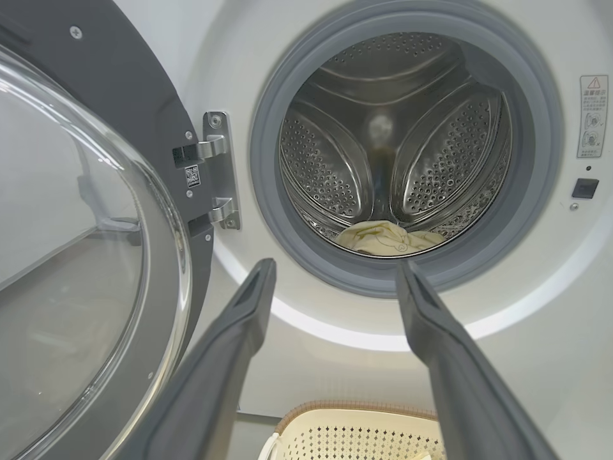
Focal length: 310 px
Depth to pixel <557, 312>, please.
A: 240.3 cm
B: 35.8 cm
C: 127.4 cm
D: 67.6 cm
B
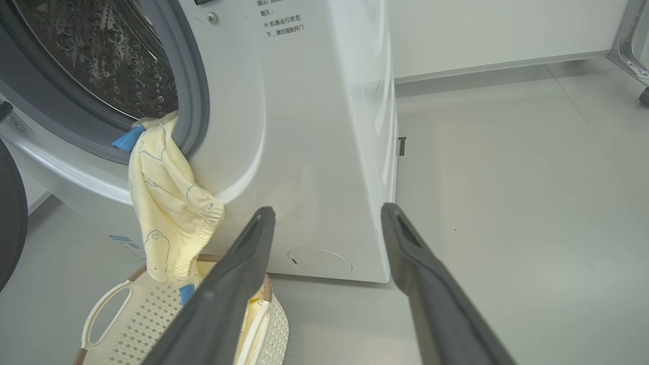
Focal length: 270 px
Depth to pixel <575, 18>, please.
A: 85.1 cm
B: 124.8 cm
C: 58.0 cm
C
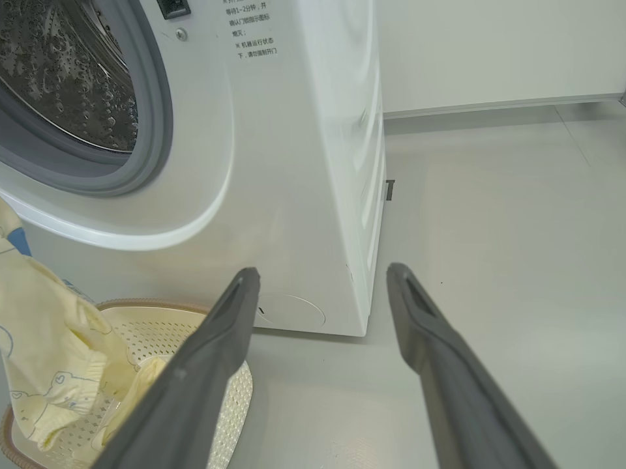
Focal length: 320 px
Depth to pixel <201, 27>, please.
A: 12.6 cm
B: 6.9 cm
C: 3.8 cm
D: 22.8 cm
D
